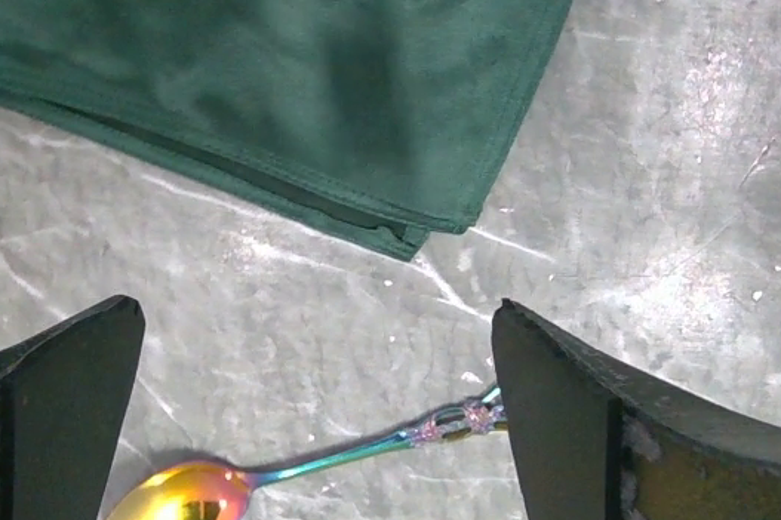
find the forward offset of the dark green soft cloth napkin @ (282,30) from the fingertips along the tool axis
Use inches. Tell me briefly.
Still 4.1 inches.
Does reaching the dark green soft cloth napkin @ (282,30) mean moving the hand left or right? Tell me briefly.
Left, judging by the image.
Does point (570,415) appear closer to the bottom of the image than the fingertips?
Yes.
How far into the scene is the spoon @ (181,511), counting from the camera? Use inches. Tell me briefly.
Roughly 10.6 inches from the viewpoint.
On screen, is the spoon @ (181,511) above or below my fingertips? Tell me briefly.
In the 2D image, the spoon @ (181,511) is below the fingertips.
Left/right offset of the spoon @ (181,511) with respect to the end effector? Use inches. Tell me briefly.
2.4 inches to the left or so.
